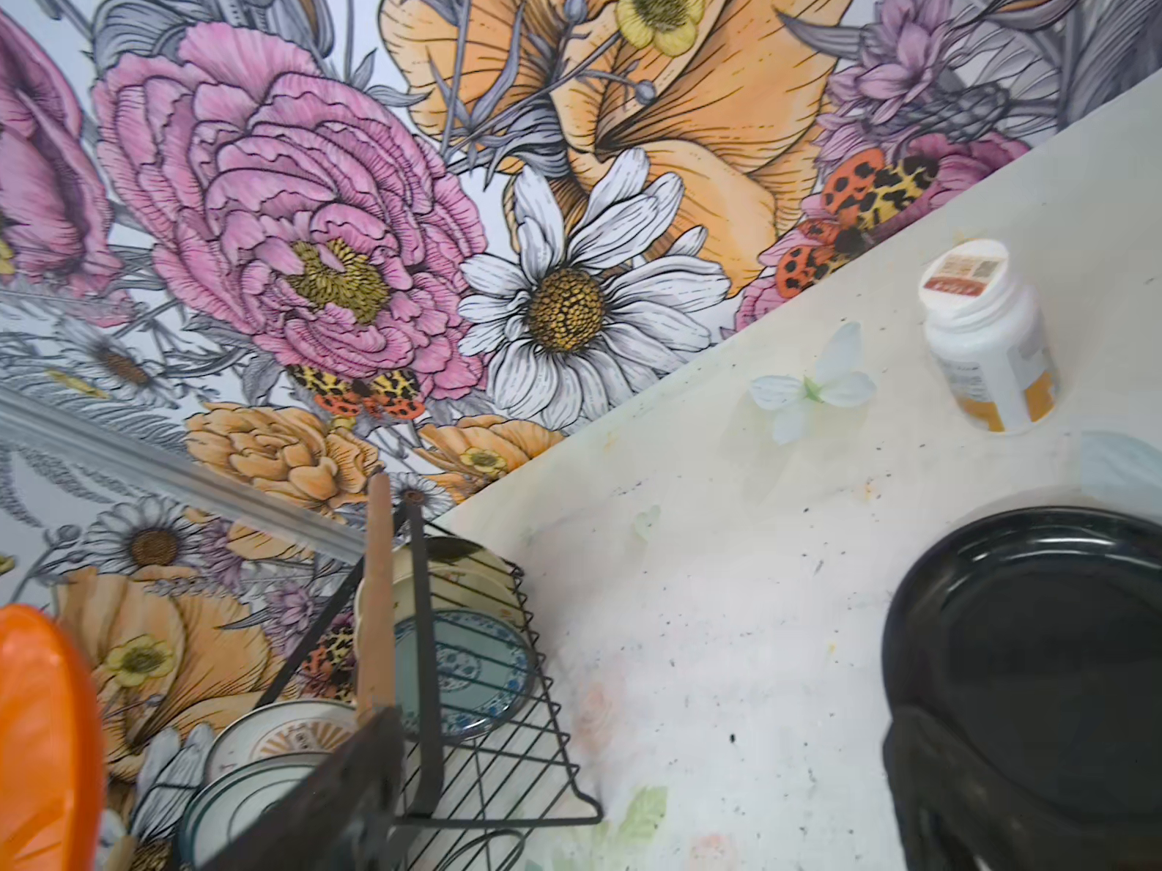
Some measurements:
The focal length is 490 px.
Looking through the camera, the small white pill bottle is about 23.8 centimeters away.
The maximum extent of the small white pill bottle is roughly 10.8 centimeters.
